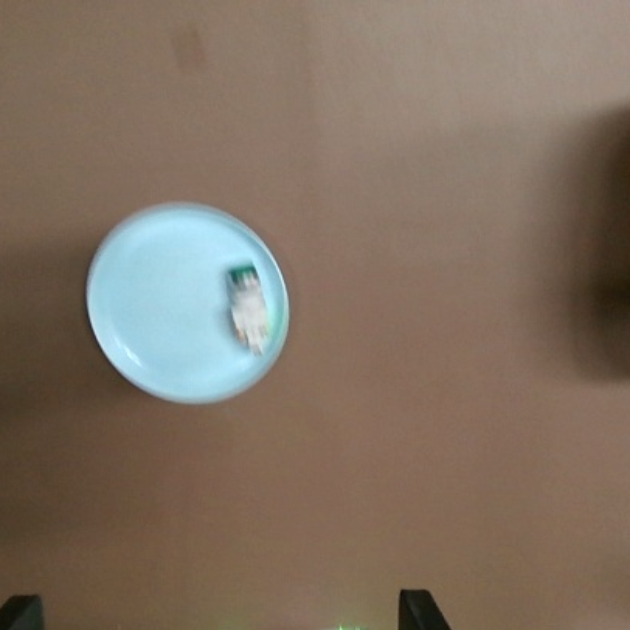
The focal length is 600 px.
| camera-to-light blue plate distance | 563 millimeters. |
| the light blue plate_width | 187 millimeters. |
